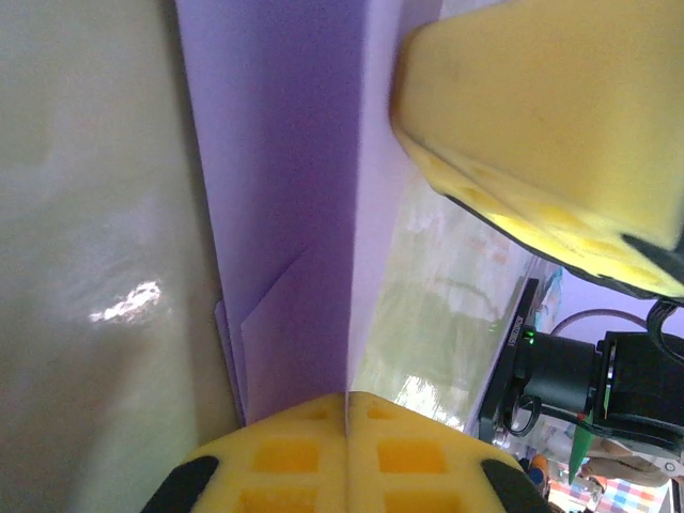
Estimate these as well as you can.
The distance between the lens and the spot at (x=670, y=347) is 312 mm.
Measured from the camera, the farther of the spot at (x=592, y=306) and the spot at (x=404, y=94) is the spot at (x=592, y=306).
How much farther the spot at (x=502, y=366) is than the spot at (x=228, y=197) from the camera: 284 mm.
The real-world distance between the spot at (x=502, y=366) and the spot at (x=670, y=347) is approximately 121 mm.
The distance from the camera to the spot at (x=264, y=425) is 75 mm.
